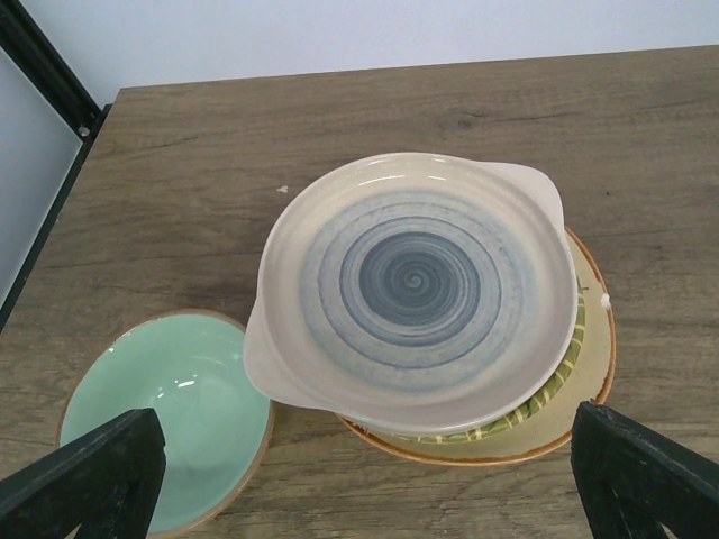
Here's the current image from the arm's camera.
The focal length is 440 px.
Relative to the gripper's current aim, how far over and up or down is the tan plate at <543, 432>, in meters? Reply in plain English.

0.097 metres right and 0.108 metres down, then it's aligned.

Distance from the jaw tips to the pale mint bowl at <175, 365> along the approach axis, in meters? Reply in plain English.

0.151 metres from the fingertips.

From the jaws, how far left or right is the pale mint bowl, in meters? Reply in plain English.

I'd say 0.118 metres left.

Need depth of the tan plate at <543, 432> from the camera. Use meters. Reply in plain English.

About 0.239 metres.

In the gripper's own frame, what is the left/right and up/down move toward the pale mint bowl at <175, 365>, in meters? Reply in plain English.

To line the gripper up with the pale mint bowl at <175, 365> in its own frame, it should move 0.118 metres left and 0.095 metres down.

